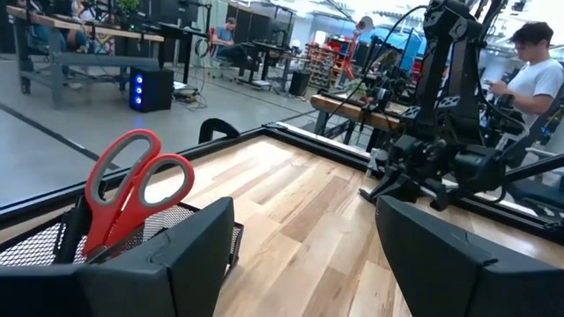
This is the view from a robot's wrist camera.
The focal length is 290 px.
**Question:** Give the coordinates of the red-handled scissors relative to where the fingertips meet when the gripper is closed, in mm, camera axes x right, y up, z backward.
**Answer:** -136, -22, -109

